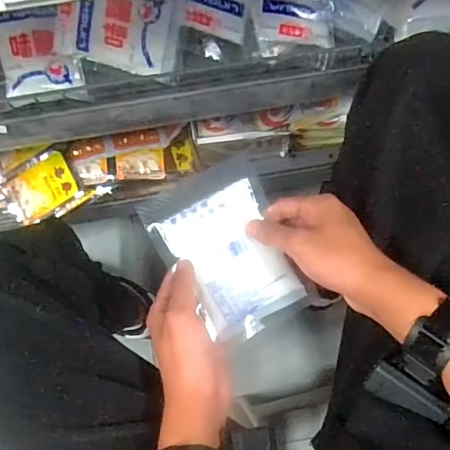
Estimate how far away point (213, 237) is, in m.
0.468
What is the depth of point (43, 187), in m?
0.764
